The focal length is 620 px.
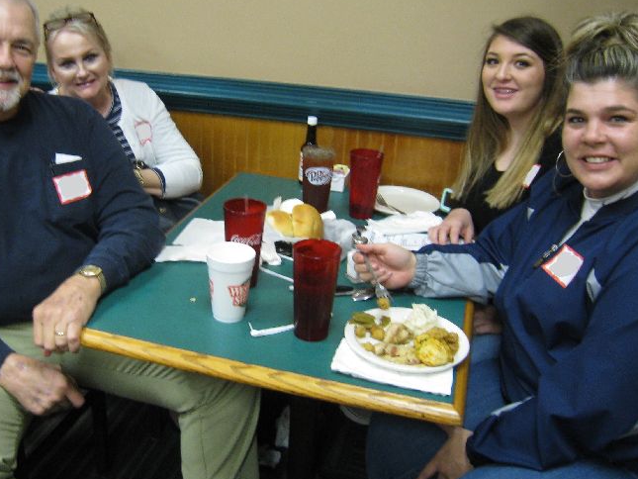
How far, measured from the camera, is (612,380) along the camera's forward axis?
1051 millimetres

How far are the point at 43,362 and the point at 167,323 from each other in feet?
1.46

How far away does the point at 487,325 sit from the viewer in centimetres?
163

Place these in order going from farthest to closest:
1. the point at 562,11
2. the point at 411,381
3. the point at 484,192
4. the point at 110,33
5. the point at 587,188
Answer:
the point at 110,33 > the point at 562,11 > the point at 484,192 > the point at 587,188 > the point at 411,381

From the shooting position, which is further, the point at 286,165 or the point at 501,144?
the point at 286,165

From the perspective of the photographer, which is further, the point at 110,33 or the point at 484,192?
the point at 110,33

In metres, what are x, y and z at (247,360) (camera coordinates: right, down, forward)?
(-0.13, 0.22, 1.11)

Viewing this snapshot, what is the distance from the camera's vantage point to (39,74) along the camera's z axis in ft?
9.10

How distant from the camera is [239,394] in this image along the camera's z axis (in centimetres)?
151

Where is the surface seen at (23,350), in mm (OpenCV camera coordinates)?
(-747, 281, 1530)

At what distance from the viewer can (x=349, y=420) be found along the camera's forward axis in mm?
2314

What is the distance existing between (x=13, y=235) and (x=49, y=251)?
10 cm

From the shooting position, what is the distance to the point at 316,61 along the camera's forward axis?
2.55 metres

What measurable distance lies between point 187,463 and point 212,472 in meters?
0.06

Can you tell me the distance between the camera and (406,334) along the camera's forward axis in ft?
3.92

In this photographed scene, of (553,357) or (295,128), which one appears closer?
(553,357)

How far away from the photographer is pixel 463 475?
49.1 inches

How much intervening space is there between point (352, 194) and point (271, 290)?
565mm

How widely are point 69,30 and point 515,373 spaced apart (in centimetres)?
177

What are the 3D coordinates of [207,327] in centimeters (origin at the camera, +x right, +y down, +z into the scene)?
(-22, 17, 121)

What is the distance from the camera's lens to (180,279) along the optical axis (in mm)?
1414

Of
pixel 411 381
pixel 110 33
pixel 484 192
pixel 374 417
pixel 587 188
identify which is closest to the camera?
pixel 411 381

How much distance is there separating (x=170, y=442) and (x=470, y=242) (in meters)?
1.23
